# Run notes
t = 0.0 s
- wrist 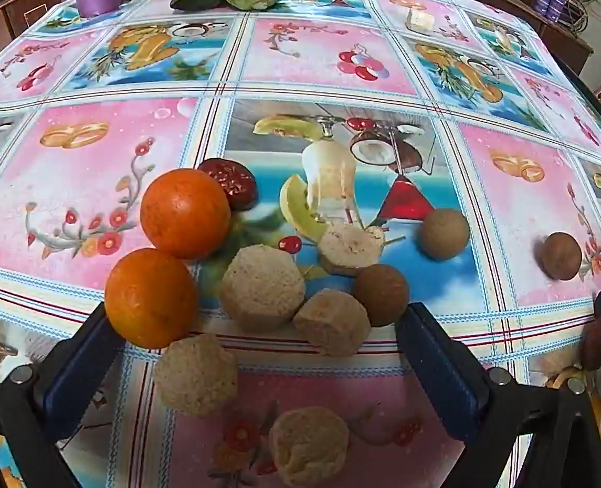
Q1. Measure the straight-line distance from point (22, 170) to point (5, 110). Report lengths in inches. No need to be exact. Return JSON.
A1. {"value_in": 4}

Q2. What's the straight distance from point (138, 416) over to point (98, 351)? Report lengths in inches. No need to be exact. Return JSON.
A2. {"value_in": 1}

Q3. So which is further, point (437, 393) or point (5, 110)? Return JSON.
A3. {"value": "point (5, 110)"}

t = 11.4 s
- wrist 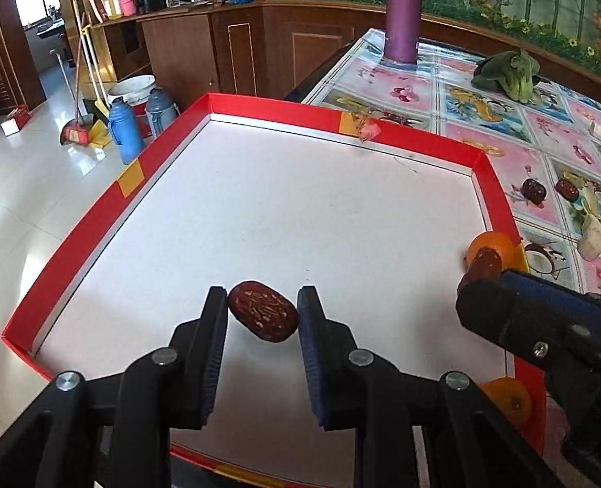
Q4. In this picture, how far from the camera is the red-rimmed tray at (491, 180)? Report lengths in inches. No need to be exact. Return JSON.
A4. {"value_in": 9}

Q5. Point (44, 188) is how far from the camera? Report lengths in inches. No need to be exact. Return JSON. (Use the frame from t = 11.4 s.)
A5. {"value_in": 56}

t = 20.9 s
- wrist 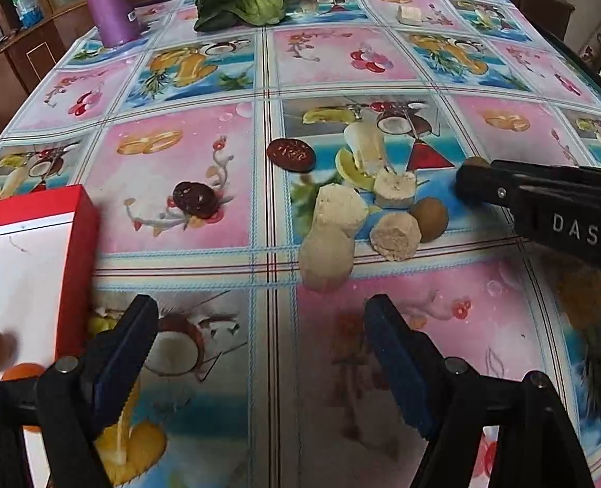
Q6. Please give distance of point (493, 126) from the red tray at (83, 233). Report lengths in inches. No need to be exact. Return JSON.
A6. {"value_in": 12}

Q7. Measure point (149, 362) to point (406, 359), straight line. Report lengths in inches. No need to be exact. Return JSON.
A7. {"value_in": 4}

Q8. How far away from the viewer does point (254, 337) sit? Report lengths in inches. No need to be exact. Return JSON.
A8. {"value_in": 5}

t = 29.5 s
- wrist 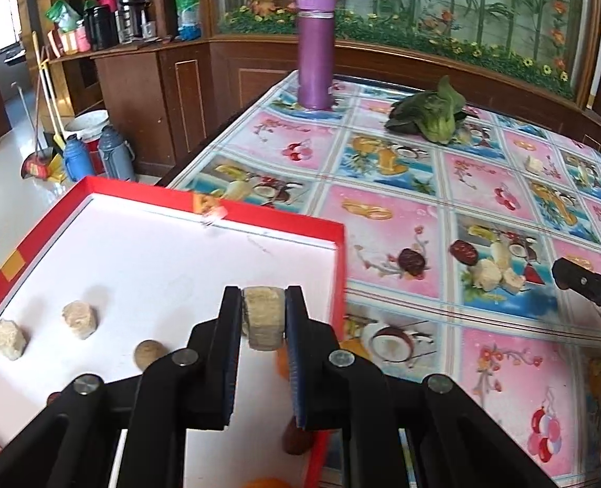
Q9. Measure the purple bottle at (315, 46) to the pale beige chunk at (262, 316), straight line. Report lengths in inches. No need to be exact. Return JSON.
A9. {"value_in": 19}

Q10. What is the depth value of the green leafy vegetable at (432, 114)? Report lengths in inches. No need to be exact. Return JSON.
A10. {"value_in": 17}

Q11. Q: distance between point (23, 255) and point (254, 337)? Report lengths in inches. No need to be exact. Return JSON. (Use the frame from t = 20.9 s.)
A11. {"value_in": 6}

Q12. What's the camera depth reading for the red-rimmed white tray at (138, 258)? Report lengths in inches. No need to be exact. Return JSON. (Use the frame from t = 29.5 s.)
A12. {"value_in": 10}

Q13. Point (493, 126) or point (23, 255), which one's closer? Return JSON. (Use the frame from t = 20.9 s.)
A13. {"value": "point (23, 255)"}

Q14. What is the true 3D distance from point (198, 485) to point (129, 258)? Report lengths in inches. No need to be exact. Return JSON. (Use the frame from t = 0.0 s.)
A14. {"value_in": 3}

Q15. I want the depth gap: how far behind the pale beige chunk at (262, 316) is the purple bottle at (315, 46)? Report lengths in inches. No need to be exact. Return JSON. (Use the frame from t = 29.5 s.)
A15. {"value_in": 13}

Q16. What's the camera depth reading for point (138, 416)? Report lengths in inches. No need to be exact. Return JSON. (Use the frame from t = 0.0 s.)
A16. {"value_in": 4}

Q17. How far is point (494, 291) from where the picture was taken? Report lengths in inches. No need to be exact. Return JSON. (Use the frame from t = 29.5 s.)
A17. {"value_in": 10}

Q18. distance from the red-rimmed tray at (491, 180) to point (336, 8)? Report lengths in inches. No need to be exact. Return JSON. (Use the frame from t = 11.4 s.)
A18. {"value_in": 49}

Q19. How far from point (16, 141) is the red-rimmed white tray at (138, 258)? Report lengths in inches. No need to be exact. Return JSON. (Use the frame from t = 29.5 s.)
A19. {"value_in": 126}

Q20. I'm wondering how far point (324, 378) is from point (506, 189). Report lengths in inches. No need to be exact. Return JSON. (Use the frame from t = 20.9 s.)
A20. {"value_in": 5}

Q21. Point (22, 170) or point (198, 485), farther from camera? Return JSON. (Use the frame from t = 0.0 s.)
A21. {"value": "point (22, 170)"}

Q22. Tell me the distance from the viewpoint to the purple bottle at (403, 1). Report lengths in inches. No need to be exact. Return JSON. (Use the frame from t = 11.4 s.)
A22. {"value_in": 16}

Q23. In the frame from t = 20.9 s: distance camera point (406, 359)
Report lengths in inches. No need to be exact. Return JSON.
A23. {"value_in": 3}

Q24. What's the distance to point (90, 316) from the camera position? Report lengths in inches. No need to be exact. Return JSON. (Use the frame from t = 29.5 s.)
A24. {"value_in": 7}

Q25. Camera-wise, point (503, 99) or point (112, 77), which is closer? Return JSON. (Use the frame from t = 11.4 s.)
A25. {"value": "point (503, 99)"}

